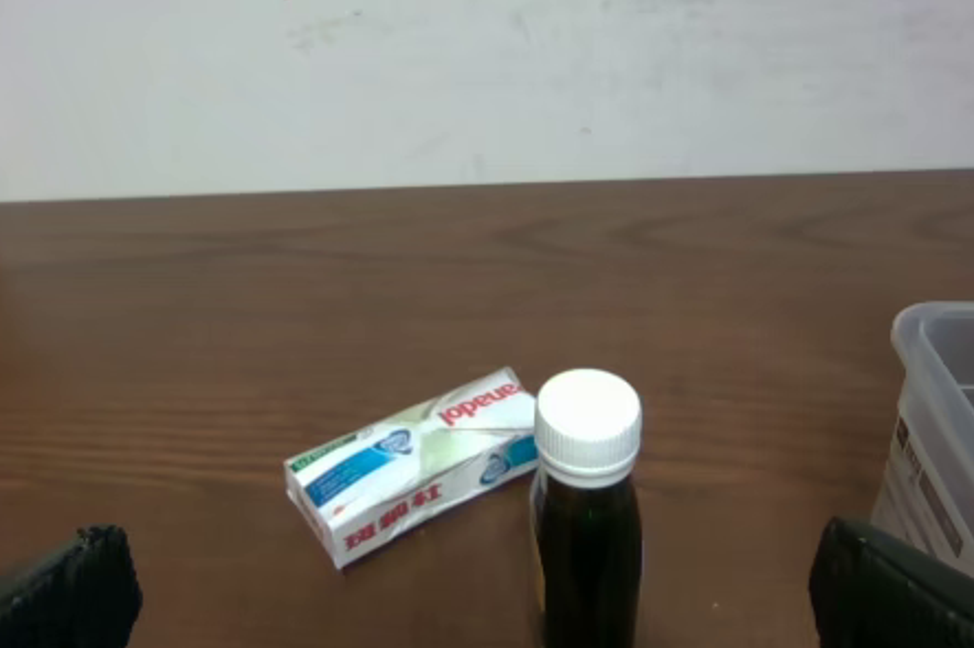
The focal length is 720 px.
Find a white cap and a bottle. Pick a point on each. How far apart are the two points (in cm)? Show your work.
White cap: pixel (590, 403), depth: about 19.8 cm
Bottle: pixel (585, 519), depth: about 20.0 cm
Difference across the image: about 3.3 cm
Depth difference = 20.0 - 19.8 = 0.2 cm
Total distance = sqrt(difference across the image^2 + depth difference^2) = sqrt(3.3^2 + 0.2^2) = 3.3 cm
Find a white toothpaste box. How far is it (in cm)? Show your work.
Pixel: (390, 475)
Edges: (395, 416), (443, 510)
Size in pixels = sqrt((443 - 395)^2 + (510 - 416)^2) = 106 px
Real size: about 4.5 cm
Depth = focal length * real size / size in pixels = 720 * 4.5 / 106 = 30.6 cm
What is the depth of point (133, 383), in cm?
41.6
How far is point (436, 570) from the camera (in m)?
0.288
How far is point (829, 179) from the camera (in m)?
0.578
